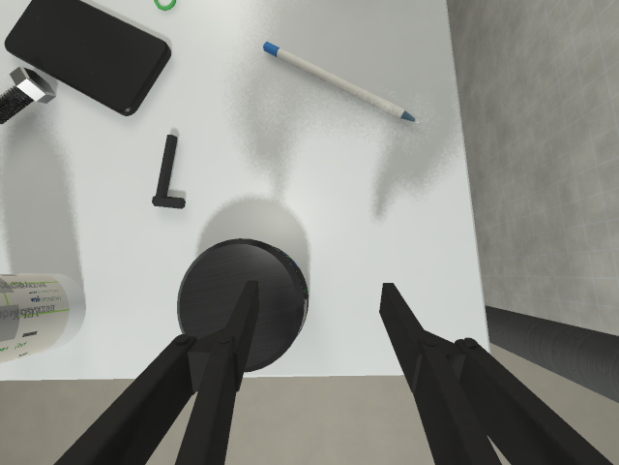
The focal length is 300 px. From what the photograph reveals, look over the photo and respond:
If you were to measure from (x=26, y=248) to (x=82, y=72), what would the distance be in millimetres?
157

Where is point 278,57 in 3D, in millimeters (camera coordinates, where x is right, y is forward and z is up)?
(-26, 243, 144)

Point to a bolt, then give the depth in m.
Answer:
(23,93), 0.249 m

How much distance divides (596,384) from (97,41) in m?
0.702

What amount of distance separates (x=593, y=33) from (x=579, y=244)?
24.1cm

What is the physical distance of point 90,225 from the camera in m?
0.244

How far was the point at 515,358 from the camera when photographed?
81.3 centimetres

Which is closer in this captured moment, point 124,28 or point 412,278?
point 412,278

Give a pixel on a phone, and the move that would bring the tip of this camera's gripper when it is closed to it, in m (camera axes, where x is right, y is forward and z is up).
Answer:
(89,51), offset (-0.197, 0.101, 0.191)

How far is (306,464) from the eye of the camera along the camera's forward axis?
0.833m

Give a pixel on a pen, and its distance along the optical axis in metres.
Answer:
(338, 82), 0.230 metres

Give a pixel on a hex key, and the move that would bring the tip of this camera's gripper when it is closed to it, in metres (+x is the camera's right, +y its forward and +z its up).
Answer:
[165,177], offset (-0.120, 0.079, 0.078)

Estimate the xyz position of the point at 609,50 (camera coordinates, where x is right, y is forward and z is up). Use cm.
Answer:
(31.7, 31.2, 19.2)

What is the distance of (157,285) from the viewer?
0.231 m

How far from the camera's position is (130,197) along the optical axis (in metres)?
0.244

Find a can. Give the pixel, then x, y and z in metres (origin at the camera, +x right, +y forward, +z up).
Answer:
[224,285], at (-0.054, 0.190, -0.034)

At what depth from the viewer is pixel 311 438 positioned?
84.1 centimetres

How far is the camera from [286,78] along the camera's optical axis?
9.56 inches

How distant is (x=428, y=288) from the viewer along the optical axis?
210 mm

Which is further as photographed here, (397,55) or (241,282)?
(397,55)

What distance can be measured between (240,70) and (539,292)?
19.90 inches

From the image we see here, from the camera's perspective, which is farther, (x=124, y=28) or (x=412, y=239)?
(x=124, y=28)
